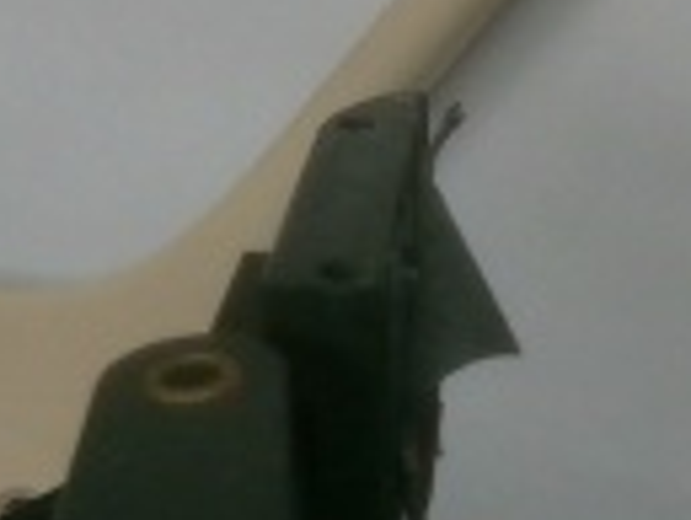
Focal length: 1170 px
**Question:** Tell me which of the surface at column 586, row 351 and the surface at column 190, row 45 is more distant from the lens.
**Answer:** The surface at column 190, row 45.

**Question:** Tell me which of the surface at column 88, row 201 and the surface at column 366, row 436 is more distant from the lens.
**Answer:** The surface at column 88, row 201.

**Question:** Give me the depth of the surface at column 45, row 249.
**Answer:** 0.191 m.

